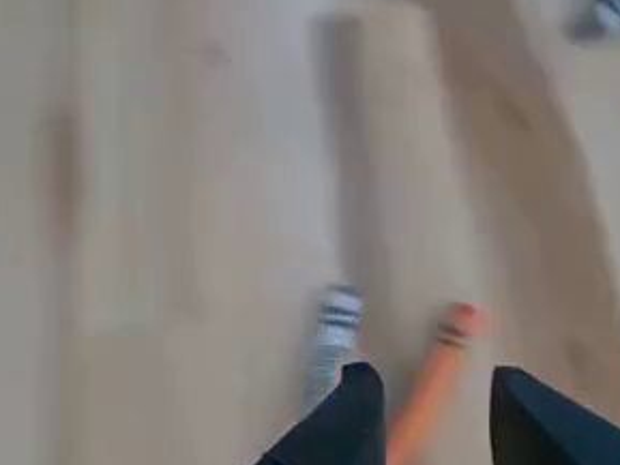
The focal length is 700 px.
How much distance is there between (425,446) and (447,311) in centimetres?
4.3

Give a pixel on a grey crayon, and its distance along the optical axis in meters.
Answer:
(329,343), 0.221 meters

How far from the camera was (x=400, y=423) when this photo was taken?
0.680 ft

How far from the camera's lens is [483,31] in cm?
26.3

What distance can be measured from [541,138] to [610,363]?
0.082 m

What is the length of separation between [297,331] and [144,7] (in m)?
0.149

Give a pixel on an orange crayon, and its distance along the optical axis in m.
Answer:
(430, 388), 0.208 m

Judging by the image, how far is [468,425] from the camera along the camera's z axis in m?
0.205

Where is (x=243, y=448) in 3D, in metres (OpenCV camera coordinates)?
(-0.020, 0.066, 0.212)

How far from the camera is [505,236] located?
0.748 feet

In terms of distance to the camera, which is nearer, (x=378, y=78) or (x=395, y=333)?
(x=395, y=333)

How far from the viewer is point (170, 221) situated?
0.812ft

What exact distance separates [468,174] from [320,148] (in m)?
0.053

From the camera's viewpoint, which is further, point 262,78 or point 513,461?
point 262,78

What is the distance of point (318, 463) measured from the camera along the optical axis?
71 mm

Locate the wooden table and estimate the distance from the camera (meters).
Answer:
(69,213), 0.254 meters

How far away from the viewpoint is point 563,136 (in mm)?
240

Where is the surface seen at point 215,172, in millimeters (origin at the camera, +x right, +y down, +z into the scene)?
(-32, -21, 253)

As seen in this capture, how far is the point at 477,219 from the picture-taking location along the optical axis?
0.232 meters

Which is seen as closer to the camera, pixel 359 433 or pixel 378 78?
pixel 359 433
